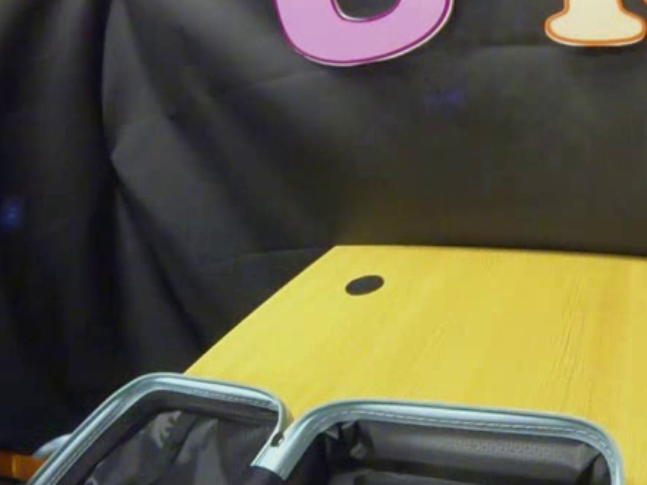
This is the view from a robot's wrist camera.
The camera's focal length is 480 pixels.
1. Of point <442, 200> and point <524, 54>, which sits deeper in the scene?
point <442, 200>
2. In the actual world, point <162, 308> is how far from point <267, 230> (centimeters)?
approx. 29.9 cm
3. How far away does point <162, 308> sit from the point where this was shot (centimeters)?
approx. 94.0 cm
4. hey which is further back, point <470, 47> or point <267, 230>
point <267, 230>
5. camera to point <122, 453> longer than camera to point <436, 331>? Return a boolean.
false
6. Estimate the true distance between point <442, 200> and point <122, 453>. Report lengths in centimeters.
approx. 55.3 cm
